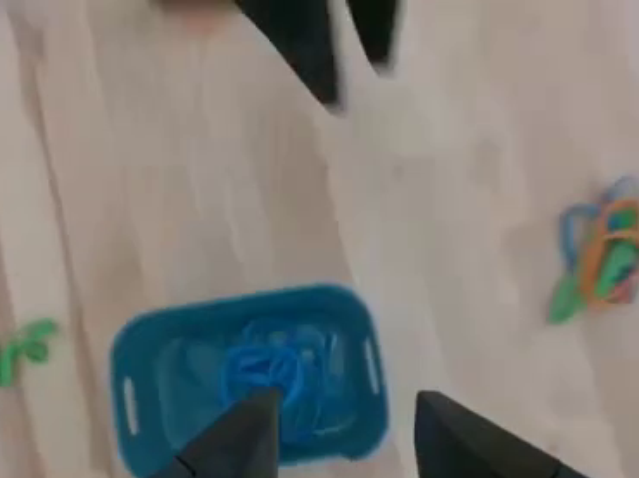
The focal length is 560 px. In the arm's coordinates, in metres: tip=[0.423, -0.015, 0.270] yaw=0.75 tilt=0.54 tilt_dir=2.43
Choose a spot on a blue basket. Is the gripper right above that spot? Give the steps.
Blue basket: at (287, 339)
Spot straight below the gripper: (340, 412)
Offset right in the picture ≈ -0.034 m
Offset up in the picture ≈ 0.047 m
Picture right, in the arm's axes = (cos(yaw), sin(yaw)) = (cos(0.75), sin(0.75)) = (0.732, 0.682)
Picture up, in the arm's axes = (-sin(yaw), cos(yaw)) = (-0.682, 0.732)
Move = offset right · picture right + offset up · picture up = -0.034 · (0.732, 0.682) + 0.047 · (-0.682, 0.732) = (-0.057, 0.011) m
New position = tip + move = (0.423, -0.015) + (-0.057, 0.011) = (0.366, -0.004) m
Distance to move = √((-0.057)² + 0.011²) = 0.058 m
Lined up (within 0.02 m)? 0.058 ≥ 0.02, so no
